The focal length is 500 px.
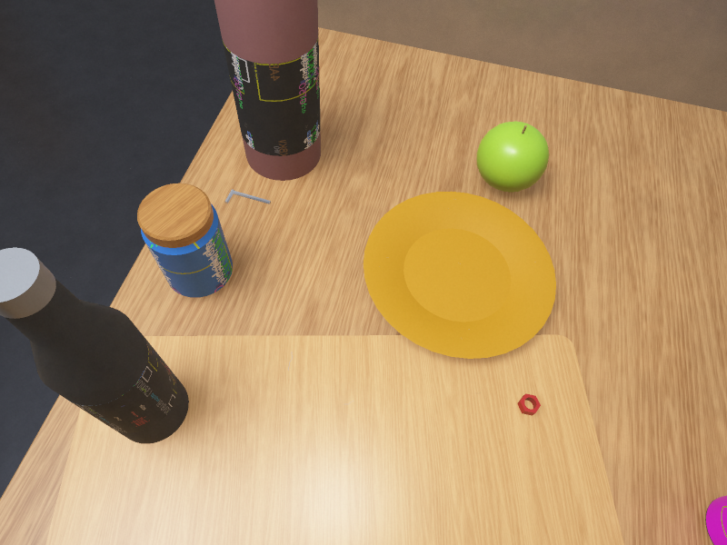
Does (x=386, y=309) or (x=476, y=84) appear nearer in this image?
(x=386, y=309)

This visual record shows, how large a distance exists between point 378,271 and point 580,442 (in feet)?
0.79

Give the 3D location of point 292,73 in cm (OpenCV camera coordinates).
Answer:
(-6.5, -18.1, 45.8)

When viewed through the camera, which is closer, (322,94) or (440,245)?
(440,245)

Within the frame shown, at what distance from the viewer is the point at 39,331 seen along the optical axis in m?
0.26

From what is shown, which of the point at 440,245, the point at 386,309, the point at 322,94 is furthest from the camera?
the point at 322,94

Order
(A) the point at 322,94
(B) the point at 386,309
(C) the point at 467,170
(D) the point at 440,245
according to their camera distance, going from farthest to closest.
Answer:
(A) the point at 322,94, (C) the point at 467,170, (D) the point at 440,245, (B) the point at 386,309

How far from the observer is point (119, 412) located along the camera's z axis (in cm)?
34.4

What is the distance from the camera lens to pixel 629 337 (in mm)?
501

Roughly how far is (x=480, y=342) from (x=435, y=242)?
121mm

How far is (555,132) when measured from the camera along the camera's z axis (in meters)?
0.64

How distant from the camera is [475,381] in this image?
1.527 ft

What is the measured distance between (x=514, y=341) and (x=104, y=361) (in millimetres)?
343

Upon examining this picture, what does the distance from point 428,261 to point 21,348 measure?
1014 mm

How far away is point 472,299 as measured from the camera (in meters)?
0.50

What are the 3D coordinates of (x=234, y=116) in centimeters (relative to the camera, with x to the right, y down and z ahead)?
(-16.0, -19.2, 62.3)

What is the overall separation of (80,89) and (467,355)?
60.83 inches

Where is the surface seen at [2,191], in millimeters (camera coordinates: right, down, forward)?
(-937, -211, 1310)

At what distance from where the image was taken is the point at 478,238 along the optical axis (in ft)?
1.78

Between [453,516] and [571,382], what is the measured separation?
0.17m

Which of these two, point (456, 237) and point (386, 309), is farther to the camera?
point (456, 237)

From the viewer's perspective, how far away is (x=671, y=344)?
0.50 meters

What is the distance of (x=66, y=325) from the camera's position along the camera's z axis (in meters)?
0.27
